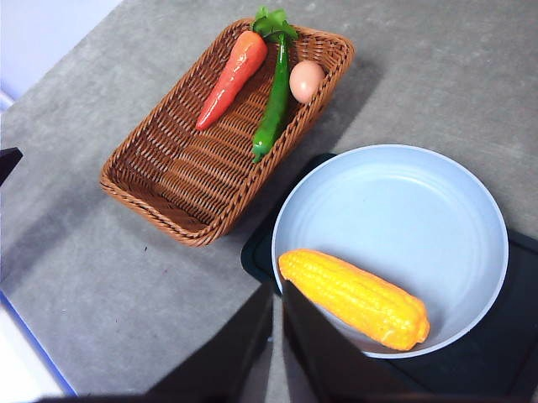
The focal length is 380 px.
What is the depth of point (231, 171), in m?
0.45
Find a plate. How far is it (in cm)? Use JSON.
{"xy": [398, 210], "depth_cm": 37.0}
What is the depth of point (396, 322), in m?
0.28
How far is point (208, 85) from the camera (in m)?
0.51
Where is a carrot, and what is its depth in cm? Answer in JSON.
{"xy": [249, 50], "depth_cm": 47.2}
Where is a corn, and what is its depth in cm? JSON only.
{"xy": [371, 304], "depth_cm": 29.2}
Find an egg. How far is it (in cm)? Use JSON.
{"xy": [307, 75], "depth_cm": 43.6}
